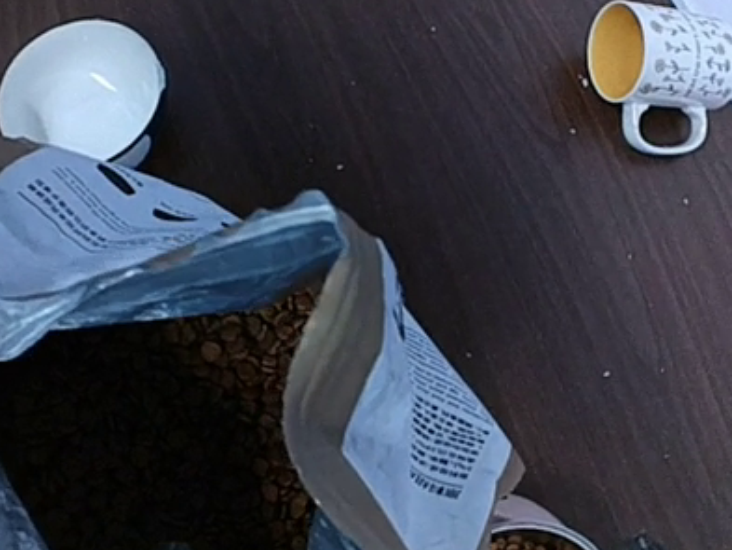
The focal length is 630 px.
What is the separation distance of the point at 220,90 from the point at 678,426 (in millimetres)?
440

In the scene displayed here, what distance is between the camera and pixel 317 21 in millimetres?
477

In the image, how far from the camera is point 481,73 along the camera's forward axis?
49.4cm

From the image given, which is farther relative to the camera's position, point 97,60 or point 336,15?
point 336,15

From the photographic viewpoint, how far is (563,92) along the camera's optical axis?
0.507m

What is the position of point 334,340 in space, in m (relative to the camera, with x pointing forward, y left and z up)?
(0.116, 0.006, -0.012)

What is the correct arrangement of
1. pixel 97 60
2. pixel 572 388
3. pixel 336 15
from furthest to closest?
pixel 336 15, pixel 572 388, pixel 97 60

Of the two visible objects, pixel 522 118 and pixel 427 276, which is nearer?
pixel 427 276

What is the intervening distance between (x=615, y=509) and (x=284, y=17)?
0.458m

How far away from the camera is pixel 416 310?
17.14 inches

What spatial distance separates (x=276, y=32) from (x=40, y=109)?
19.1cm

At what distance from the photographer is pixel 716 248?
1.646 ft

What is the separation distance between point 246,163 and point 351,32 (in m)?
0.142

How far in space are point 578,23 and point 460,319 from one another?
0.309 metres

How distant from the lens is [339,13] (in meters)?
0.481

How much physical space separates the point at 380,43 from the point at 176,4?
0.553 ft

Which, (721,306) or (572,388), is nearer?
(572,388)

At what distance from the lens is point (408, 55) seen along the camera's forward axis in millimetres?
484

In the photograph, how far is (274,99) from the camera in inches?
17.80

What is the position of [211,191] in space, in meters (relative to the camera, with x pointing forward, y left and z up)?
(0.427, 0.107, 0.057)

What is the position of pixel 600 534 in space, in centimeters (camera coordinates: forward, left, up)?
(42.0, -17.1, -19.4)

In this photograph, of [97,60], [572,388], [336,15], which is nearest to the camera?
[97,60]

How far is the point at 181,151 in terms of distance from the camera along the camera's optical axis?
16.88 inches
